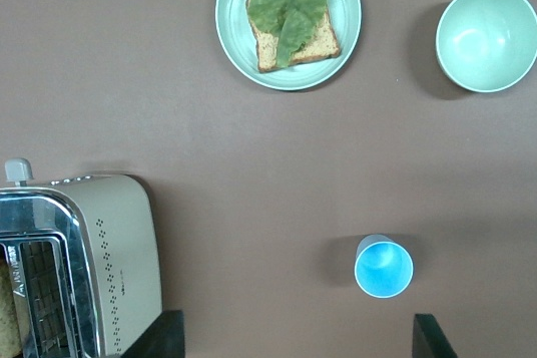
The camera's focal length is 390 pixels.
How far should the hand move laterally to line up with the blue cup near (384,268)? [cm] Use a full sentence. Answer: The TCP must translate sideways to align with the blue cup near (384,268), by 10.1 cm right.
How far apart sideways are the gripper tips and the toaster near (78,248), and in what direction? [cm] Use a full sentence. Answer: Compared with the fingertips, the toaster near (78,248) sits off to the side by 25.2 cm left.
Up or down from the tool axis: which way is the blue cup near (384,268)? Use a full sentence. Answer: In the gripper's frame, the vertical direction toward the blue cup near (384,268) is down.
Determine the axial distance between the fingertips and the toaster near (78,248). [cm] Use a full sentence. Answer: The forward distance from the fingertips along the approach axis to the toaster near (78,248) is 24.6 cm.
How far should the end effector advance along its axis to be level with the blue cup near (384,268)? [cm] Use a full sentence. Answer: Along the tool axis, the blue cup near (384,268) sits beyond the tool tip by 41.9 cm.
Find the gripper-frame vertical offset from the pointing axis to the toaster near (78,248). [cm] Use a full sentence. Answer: The TCP, moving up or down in the tool frame to center on the toaster near (78,248), needs to go 2.4 cm down.
